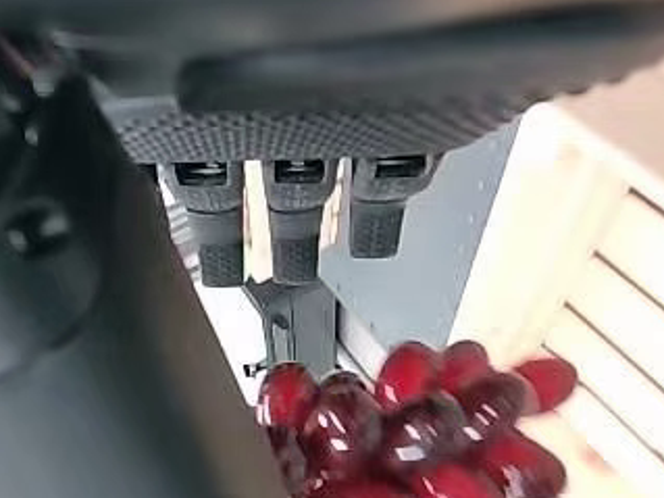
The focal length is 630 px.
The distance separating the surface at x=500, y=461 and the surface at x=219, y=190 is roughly 8 cm.
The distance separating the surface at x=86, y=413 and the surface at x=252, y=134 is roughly 5 cm.
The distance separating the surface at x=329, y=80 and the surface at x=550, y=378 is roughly 12 cm.
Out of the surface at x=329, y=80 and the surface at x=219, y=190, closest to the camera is the surface at x=329, y=80.
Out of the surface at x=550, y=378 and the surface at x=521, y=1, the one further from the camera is the surface at x=550, y=378.
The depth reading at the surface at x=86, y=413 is 5 cm.
